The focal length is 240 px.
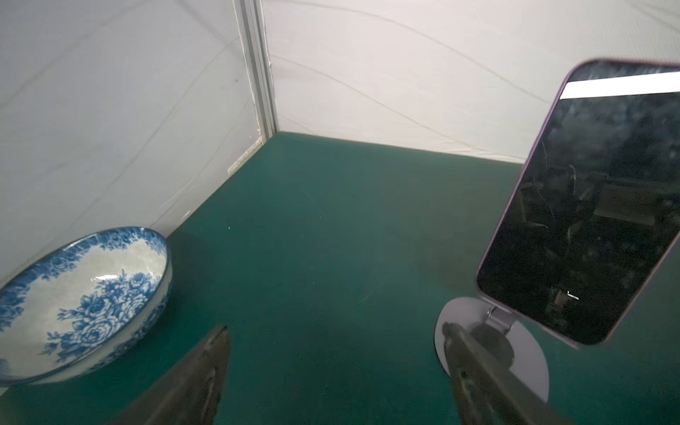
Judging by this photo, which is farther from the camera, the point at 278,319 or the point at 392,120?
the point at 392,120

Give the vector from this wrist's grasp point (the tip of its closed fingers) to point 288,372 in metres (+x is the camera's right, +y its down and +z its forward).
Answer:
(-0.037, 0.071, 0.089)

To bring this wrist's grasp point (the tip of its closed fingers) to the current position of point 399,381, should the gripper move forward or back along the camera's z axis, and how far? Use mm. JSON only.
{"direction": "forward", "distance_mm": 84}

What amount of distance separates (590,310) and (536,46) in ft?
1.149

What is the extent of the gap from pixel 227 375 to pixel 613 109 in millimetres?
291

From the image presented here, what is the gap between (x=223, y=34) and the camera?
0.373 meters

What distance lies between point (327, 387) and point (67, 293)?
0.236 metres

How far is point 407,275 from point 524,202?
12.9cm

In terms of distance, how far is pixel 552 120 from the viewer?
0.137 m

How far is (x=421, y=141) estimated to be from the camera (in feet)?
1.465

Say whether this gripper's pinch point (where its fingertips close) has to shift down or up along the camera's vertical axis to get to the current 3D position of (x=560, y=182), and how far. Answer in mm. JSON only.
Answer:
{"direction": "up", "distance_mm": 63}

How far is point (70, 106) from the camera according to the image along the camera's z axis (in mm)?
222

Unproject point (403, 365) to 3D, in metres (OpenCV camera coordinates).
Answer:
(0.053, 0.118, 0.187)

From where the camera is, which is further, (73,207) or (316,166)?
(316,166)

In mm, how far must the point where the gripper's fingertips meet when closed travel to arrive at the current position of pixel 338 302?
136

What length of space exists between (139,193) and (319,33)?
347 millimetres

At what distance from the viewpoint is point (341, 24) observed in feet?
1.244

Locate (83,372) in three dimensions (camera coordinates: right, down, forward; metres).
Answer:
(-0.166, 0.103, 0.156)

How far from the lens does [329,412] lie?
167 millimetres

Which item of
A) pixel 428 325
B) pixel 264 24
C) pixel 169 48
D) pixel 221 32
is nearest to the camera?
pixel 428 325

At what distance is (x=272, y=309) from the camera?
222 mm

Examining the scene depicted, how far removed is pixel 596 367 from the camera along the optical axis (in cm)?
18.5

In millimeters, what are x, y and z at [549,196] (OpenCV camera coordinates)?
(126, -4, 141)

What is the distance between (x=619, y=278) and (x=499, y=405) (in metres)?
0.125

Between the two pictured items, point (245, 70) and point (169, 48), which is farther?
point (245, 70)

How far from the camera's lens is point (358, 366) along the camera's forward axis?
0.187 m

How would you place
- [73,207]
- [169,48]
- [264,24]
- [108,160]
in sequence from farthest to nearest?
1. [264,24]
2. [169,48]
3. [108,160]
4. [73,207]
